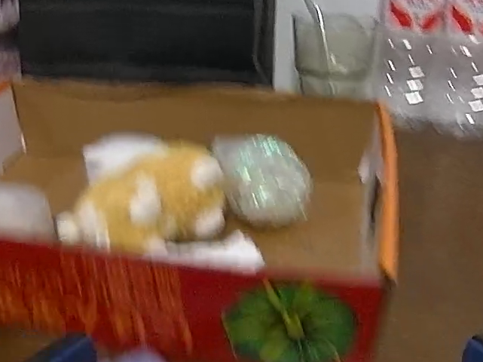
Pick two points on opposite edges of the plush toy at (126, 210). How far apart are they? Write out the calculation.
Physical span ≈ 10.4 cm
Opposite edges: (58, 231), (222, 181)
Span in the image = √((222 − 58)² + (231 − 181)²) = 171 px
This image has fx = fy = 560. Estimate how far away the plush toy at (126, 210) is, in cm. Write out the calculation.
Distance = focal length × physical span / span in the image = 560 × 10.4 / 171 = 34.1 cm
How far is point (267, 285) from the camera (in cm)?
23.0
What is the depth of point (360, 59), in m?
0.538
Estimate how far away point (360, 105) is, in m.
0.418
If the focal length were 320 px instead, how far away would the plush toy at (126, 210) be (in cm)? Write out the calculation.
Distance = focal length × physical span / span in the image = 320 × 10.4 / 171 = 19.5 cm
